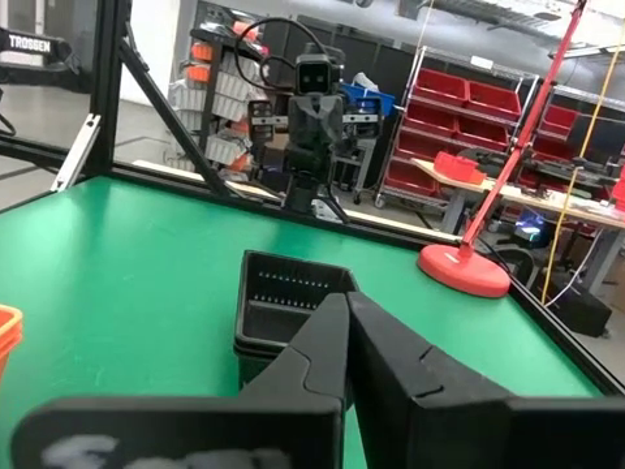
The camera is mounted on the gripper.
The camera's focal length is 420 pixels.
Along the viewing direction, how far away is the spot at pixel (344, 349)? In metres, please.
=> It's 0.074 metres away.
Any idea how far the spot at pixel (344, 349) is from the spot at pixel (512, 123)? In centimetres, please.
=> Best guess: 397.3 centimetres.
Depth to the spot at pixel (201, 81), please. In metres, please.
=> Maybe 2.609 metres.
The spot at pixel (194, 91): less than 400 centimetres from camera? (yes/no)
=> Yes
